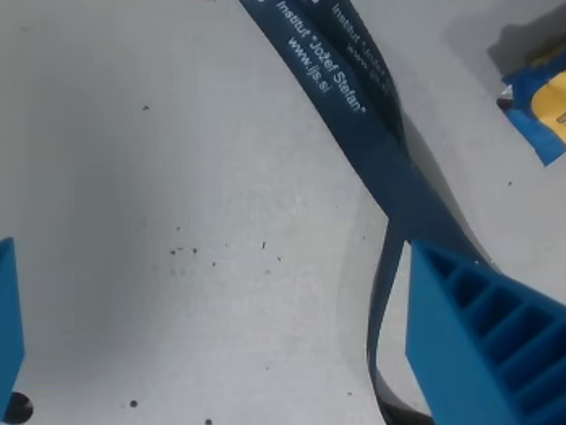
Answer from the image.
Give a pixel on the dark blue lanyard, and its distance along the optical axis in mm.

(328,44), 389 mm

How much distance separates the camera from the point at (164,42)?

391 mm.

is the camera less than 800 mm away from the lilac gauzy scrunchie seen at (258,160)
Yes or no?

Not in the image.

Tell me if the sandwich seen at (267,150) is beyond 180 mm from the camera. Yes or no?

Not found.

